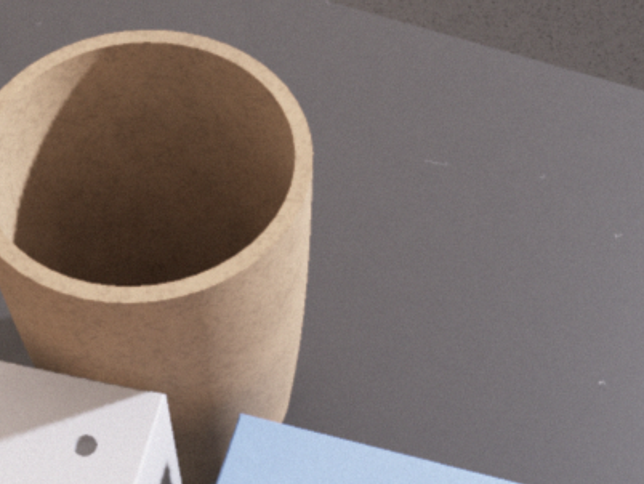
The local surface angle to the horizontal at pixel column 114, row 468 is 0 deg.
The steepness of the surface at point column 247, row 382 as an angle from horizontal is 88 deg.
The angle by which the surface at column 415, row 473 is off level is 0 deg.
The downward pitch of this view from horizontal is 55 deg.
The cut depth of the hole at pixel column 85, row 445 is 0.3 centimetres.
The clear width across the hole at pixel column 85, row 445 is 0.5 centimetres.
